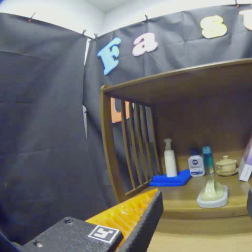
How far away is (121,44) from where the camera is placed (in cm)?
139.9

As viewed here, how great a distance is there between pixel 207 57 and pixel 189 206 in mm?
1090

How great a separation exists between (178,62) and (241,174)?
3.234ft

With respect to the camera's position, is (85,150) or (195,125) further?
(85,150)

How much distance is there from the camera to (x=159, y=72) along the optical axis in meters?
1.178

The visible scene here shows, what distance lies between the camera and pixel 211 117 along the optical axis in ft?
2.071

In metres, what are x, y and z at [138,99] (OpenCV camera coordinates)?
(0.047, -0.112, 0.645)

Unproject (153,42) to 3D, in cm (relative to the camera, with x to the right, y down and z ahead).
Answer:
(15.1, -77.1, 123.9)

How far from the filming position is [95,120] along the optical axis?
1.372 meters

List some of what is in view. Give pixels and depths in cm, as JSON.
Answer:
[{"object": "small white bottle", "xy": [196, 163], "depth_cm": 62.4}, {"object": "drawer", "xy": [202, 247], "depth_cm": 28.4}, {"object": "blue cloth", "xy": [171, 179], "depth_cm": 58.3}, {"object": "white pump bottle", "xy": [170, 158], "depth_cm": 68.1}, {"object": "lidded cup", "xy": [226, 166], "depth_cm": 52.3}, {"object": "small pale green dish", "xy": [212, 195], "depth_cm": 32.7}]

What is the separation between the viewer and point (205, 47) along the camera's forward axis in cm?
101.9

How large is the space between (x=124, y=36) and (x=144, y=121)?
1161 millimetres

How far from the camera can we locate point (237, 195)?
13.28 inches

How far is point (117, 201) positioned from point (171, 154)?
0.338 meters

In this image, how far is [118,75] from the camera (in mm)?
1346

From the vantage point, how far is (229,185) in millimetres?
427

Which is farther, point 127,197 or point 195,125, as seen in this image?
point 195,125

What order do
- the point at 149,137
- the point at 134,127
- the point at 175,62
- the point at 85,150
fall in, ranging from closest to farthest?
the point at 134,127 → the point at 149,137 → the point at 175,62 → the point at 85,150
